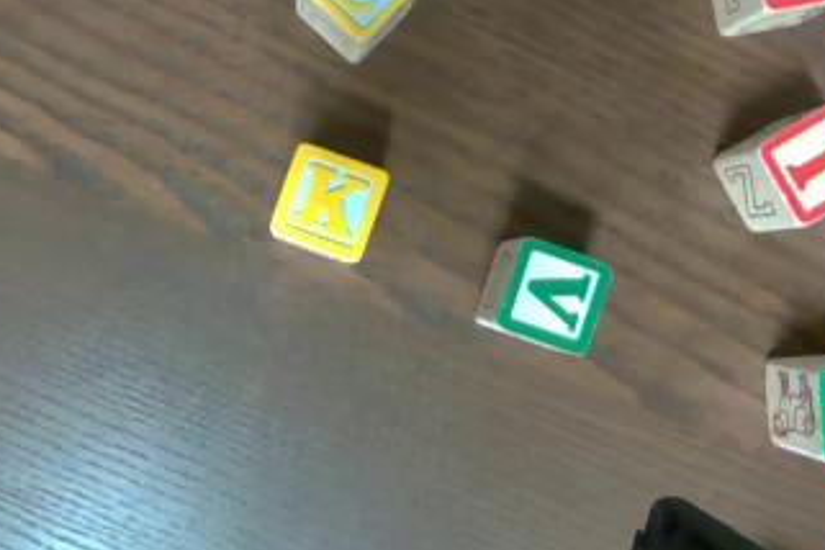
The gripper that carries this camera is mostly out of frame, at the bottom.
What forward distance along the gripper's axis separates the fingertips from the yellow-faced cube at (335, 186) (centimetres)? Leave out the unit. 17.2
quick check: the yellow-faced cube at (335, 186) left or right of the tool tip right
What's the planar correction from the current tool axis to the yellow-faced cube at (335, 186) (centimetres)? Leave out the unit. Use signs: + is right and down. (1.3, 2.4)
